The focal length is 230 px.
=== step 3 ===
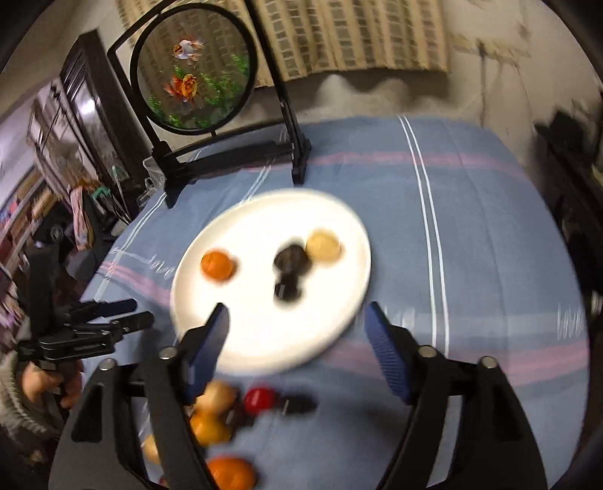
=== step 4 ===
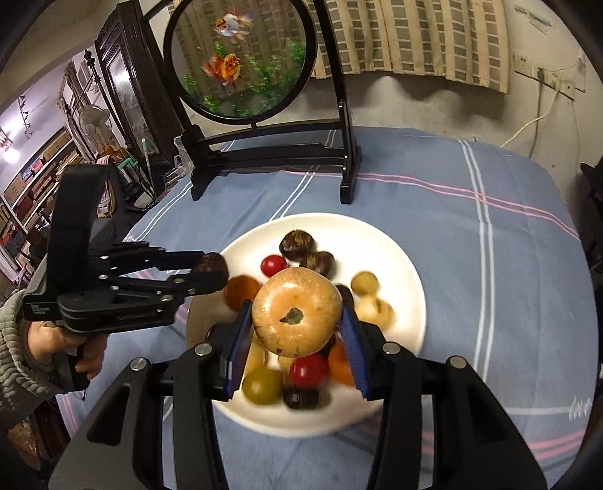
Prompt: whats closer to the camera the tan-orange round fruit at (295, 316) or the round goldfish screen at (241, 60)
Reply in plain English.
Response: Closer: the tan-orange round fruit

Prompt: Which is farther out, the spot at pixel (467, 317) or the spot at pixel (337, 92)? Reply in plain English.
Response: The spot at pixel (337, 92) is further.

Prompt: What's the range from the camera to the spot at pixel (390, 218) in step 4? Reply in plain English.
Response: It's roughly 301 millimeters from the lens.

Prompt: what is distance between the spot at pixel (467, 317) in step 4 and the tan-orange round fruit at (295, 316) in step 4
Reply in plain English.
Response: Around 200 millimeters.

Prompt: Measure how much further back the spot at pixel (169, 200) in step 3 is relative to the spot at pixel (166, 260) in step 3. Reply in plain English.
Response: Estimated 136 millimeters.

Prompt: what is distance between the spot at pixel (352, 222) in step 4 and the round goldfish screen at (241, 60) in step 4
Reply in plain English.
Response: Somewhere around 318 millimeters.

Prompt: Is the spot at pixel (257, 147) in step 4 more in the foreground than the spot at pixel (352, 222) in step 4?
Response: Nope

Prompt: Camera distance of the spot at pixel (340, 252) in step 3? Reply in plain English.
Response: It's 269 millimeters away.

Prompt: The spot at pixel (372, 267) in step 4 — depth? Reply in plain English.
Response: That's 250 millimeters.

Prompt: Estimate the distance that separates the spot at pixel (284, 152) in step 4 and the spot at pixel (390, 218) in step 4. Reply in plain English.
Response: ~234 millimeters

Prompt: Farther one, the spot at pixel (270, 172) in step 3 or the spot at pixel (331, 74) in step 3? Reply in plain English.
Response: The spot at pixel (331, 74) in step 3 is farther.

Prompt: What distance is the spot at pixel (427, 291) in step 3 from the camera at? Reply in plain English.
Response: Maybe 213 millimeters.

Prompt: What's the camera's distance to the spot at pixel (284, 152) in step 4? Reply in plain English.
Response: Approximately 410 millimeters.

